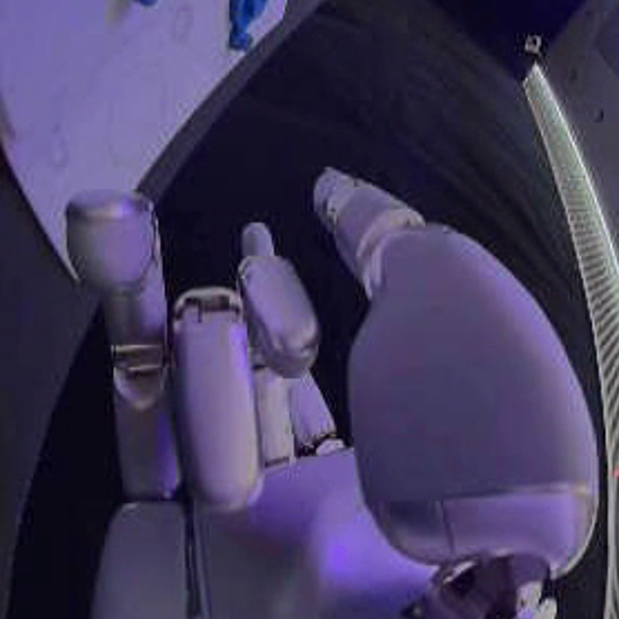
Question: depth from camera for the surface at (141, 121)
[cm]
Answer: ~18.3cm

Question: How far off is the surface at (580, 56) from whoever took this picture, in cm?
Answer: ~152.1cm

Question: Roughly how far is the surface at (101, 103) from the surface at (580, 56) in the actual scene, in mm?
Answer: ~3286mm

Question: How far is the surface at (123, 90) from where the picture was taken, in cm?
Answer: ~14.6cm

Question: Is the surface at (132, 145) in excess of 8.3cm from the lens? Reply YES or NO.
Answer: YES

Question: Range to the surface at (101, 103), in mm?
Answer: ~133mm

